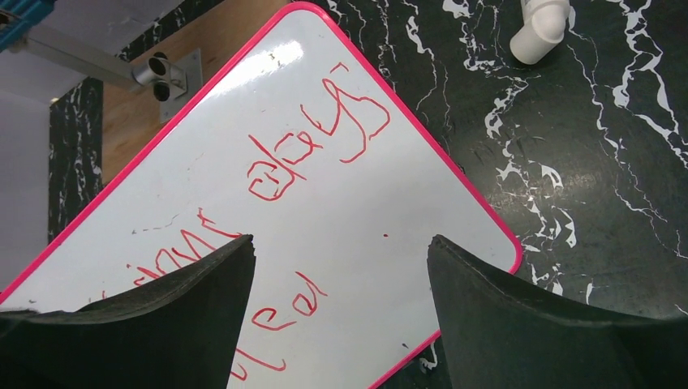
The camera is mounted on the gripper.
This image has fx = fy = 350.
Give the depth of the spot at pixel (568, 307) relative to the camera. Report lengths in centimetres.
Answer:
roughly 7.5 centimetres
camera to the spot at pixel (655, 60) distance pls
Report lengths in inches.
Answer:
roughly 11.7 inches
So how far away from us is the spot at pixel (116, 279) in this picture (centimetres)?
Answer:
roughly 30.3 centimetres
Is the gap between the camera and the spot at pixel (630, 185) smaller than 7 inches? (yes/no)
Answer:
no
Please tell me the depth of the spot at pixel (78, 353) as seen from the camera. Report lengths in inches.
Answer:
roughly 2.0 inches
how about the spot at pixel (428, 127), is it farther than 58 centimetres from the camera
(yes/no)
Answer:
no
